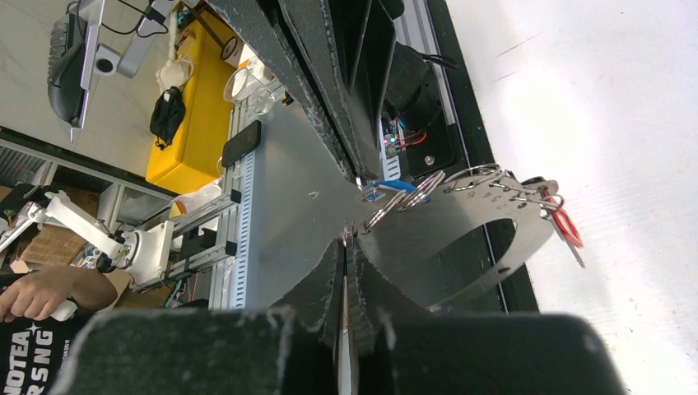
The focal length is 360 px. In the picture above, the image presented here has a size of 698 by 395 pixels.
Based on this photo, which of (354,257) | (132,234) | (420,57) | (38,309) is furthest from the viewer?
(132,234)

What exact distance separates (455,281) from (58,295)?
0.816 m

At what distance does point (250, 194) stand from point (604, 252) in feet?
2.139

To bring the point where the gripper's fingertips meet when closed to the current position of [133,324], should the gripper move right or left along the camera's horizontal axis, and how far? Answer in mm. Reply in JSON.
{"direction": "left", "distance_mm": 19}

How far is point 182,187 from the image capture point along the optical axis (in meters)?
2.592

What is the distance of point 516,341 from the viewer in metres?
0.031

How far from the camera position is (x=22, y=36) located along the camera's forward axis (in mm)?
2132

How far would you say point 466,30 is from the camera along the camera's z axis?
0.565 m

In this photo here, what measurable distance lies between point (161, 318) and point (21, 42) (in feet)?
9.887

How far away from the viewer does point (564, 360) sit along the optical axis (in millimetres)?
30

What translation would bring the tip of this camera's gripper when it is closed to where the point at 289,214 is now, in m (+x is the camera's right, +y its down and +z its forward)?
(-0.115, 0.009, 0.538)

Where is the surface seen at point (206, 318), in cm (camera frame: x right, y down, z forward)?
(-1.3, 1.1, 3.3)

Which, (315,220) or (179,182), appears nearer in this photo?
(315,220)

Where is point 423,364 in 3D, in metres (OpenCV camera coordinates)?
(0.006, 0.014, 0.030)

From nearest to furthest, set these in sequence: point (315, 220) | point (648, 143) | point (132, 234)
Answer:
point (648, 143) < point (315, 220) < point (132, 234)

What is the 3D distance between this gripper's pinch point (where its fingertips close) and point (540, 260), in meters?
0.319

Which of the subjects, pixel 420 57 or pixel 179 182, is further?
pixel 179 182

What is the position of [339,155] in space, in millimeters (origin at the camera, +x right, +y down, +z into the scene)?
(-4, -19, 148)

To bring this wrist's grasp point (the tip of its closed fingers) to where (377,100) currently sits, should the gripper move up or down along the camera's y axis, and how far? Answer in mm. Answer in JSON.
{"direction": "up", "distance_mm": 63}

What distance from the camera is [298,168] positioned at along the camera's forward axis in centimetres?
71.5

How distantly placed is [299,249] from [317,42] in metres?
0.532

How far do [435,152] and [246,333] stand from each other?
509 millimetres

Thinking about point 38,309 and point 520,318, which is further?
point 38,309

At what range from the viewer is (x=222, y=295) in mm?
734

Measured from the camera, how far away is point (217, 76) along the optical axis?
277.7cm

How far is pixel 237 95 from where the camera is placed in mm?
1354

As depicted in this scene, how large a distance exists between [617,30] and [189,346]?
0.552m
